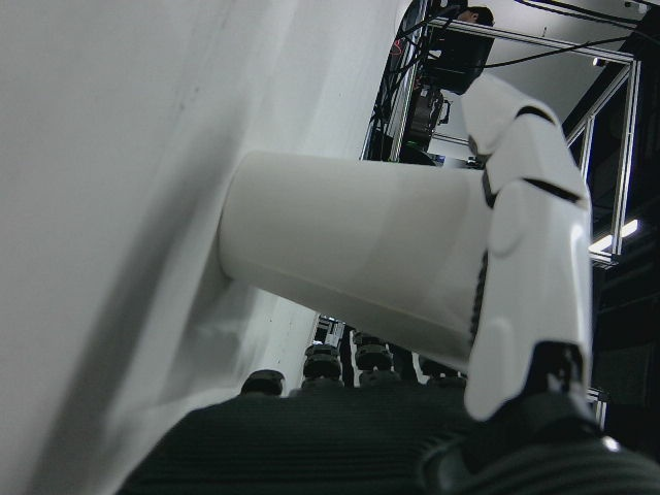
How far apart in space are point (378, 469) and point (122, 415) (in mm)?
88

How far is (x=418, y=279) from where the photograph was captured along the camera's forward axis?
0.423 ft

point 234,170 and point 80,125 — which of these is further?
point 234,170

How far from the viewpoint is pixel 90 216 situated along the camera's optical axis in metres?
0.099

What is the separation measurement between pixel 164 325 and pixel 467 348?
0.090m

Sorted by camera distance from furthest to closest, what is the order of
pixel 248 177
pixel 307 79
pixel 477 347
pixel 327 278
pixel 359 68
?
pixel 359 68 → pixel 307 79 → pixel 248 177 → pixel 327 278 → pixel 477 347

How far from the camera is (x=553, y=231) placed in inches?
3.18

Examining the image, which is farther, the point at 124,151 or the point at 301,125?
the point at 301,125

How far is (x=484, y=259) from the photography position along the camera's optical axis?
0.300 ft

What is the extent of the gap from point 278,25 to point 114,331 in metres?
0.128

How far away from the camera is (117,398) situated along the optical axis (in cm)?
12.9

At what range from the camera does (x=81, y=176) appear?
0.094m

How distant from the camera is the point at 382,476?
76 millimetres

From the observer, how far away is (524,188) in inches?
3.39

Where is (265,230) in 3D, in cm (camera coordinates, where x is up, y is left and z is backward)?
(0.7, 2.2, -16.1)

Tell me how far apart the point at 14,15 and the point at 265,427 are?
7.8 centimetres

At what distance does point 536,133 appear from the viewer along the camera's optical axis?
3.71 inches

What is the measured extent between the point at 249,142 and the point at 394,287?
0.085 meters

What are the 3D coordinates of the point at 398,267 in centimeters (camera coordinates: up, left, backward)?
(-0.5, -1.9, -13.2)

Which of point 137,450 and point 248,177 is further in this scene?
point 248,177

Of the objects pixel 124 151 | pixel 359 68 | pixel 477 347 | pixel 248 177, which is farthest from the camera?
pixel 359 68

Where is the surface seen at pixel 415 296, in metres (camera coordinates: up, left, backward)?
(-0.012, -0.023, -0.130)

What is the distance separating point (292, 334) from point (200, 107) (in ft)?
0.876
